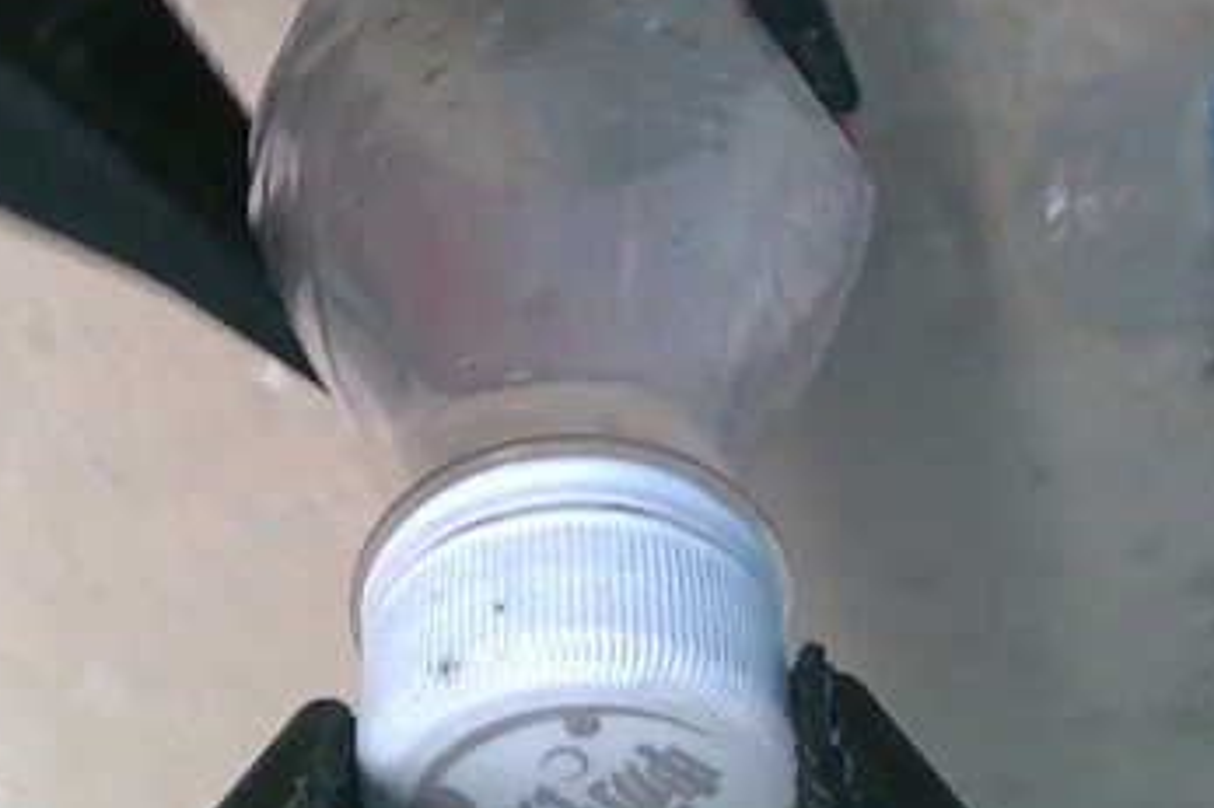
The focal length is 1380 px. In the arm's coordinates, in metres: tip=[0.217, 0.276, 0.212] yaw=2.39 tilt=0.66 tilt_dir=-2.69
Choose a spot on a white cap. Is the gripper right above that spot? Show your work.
White cap: at (572, 683)
Where the gripper would land: (581, 756)
Error right in the picture ≈ -0.004 m
Error up in the picture ≈ 0.007 m
Picture right, in the arm's axes = (cos(yaw), sin(yaw)) = (cos(2.39), sin(2.39)) = (-0.731, 0.683)
Picture up, in the arm's axes = (-sin(yaw), cos(yaw)) = (-0.683, -0.731)
Move = error right * picture right + error up * picture up = -0.004 * (-0.731, 0.683) + 0.007 * (-0.683, -0.731) = (-0.002, -0.008) m
New position = tip + move = (0.217, 0.276) + (-0.002, -0.008) = (0.215, 0.268) m
Length of the move = sqrt((-0.002)^2 + (-0.008)^2) = 0.008 m
Lined up (within 0.02 m)? 0.008 < 0.02, so yes
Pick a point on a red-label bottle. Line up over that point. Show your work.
Red-label bottle: at (561, 159)
Where the gripper would land: (581, 756)
Error right in the picture ≈ 0.004 m
Error up in the picture ≈ 0.048 m
Picture right, in the arm's axes = (cos(yaw), sin(yaw)) = (cos(2.39), sin(2.39)) = (-0.731, 0.683)
Picture up, in the arm's axes = (-sin(yaw), cos(yaw)) = (-0.683, -0.731)
Move = error right * picture right + error up * picture up = 0.004 * (-0.731, 0.683) + 0.048 * (-0.683, -0.731) = (-0.036, -0.032) m
New position = tip + move = (0.217, 0.276) + (-0.036, -0.032) = (0.181, 0.244) m
Length of the move = sqrt((-0.036)^2 + (-0.032)^2) = 0.048 m
Lined up already (within 0.02 m)? 0.048 >= 0.02, so no
